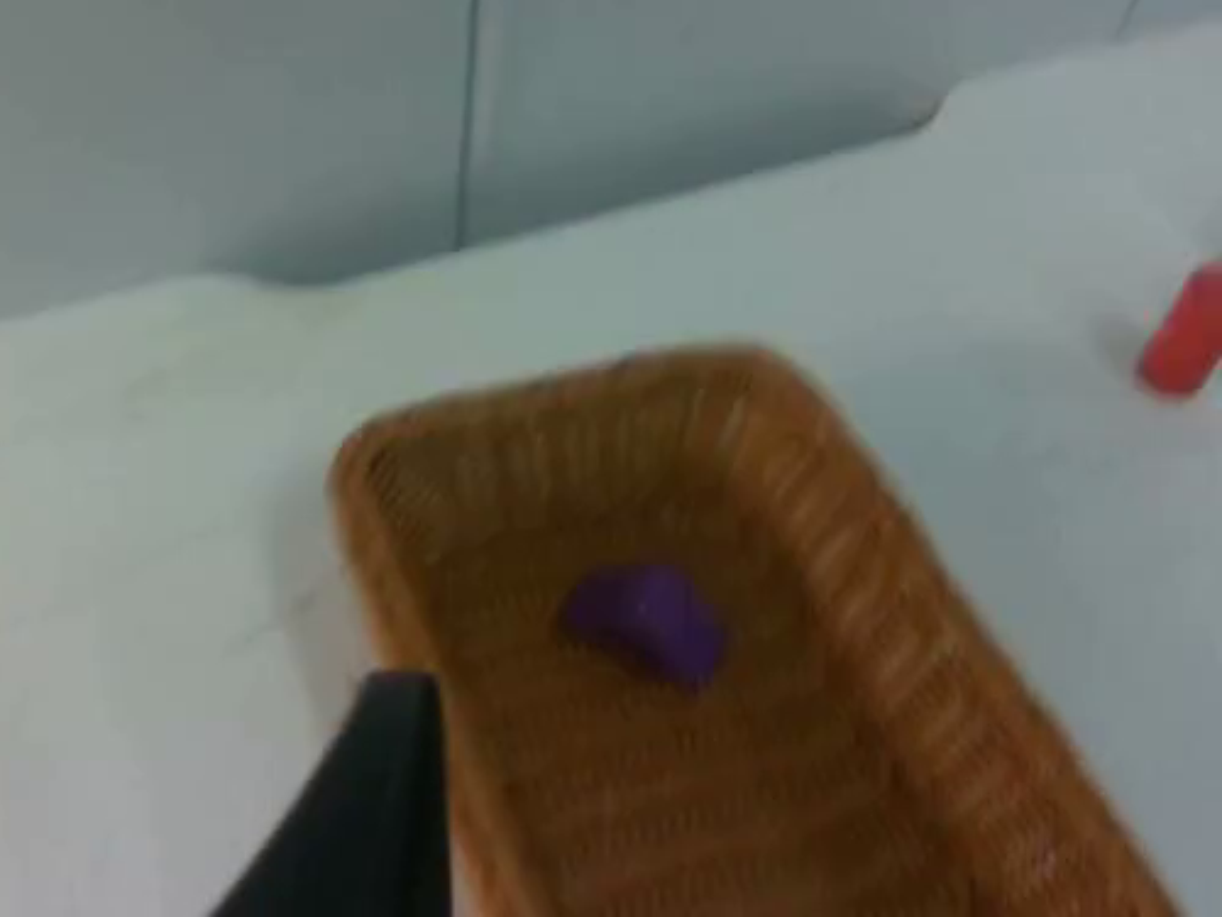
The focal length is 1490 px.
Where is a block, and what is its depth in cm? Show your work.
Position in the image: (648, 619)
Edges: (583, 580), (721, 649)
Apparent size = √((721 − 583)² + (649 − 580)²) = 154 px
Physical size ≈ 5.7 cm
Distance from the camera = focal length × physical size ÷ apparent size = 1490 × 5.7 ÷ 154 = 55.1 cm
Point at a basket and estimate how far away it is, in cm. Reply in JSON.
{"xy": [394, 480], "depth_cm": 57.1}
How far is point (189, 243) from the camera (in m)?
0.703
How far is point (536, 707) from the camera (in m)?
0.549
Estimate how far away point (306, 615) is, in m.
0.583
